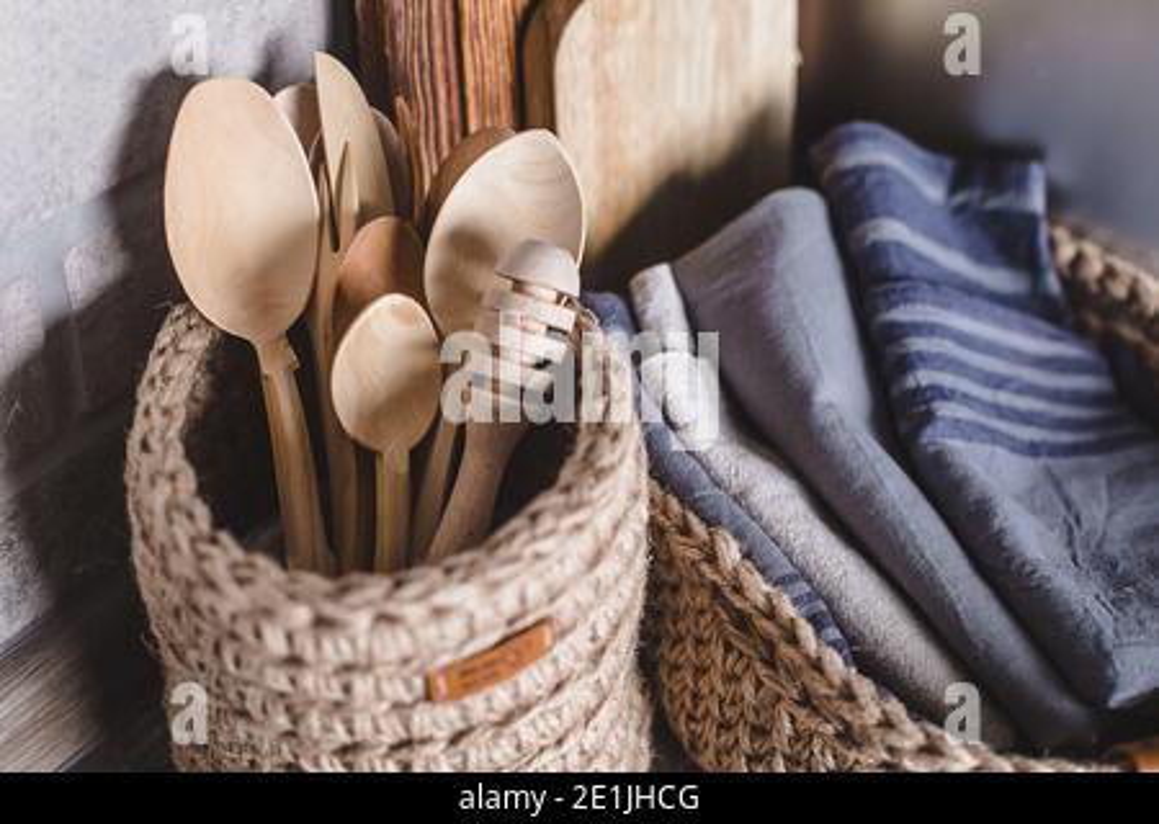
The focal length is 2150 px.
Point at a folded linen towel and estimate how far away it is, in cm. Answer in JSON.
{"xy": [853, 439], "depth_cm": 78.5}
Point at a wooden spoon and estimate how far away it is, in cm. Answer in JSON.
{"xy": [253, 263], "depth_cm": 71.4}
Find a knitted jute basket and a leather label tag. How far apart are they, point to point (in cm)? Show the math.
Knitted jute basket: at (379, 627), depth ≈ 60.5 cm
Leather label tag: at (493, 665), depth ≈ 62.8 cm
Gap in the image plane ≈ 3.4 cm
Depth gap = 62.8 - 60.5 = 2.3 cm
Distance = √(gap in the image plane² + depth gap²) = √(3.4² + 2.3²) = 4.1 cm
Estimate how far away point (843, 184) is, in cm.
88.8
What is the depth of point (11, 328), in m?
0.695
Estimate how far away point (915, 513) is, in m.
0.769
